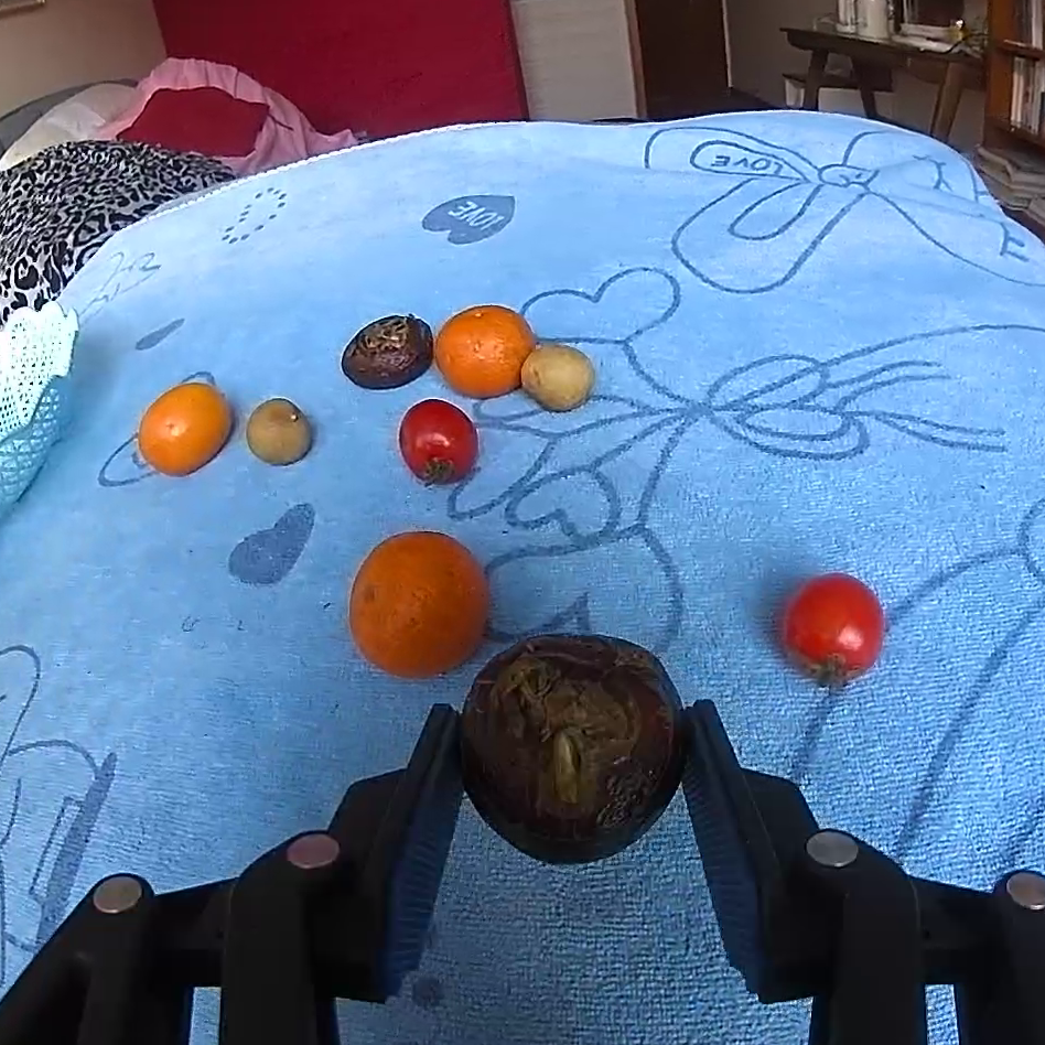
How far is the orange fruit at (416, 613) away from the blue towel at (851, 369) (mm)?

Straight line: 195 mm.

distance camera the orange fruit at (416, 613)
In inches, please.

About 6.4 in from the camera.

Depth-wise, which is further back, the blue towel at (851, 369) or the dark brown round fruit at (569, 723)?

Farther: the blue towel

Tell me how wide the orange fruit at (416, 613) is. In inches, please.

Best guess: 1.4 in.

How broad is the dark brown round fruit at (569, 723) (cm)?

About 3.5 cm, judging by the image.

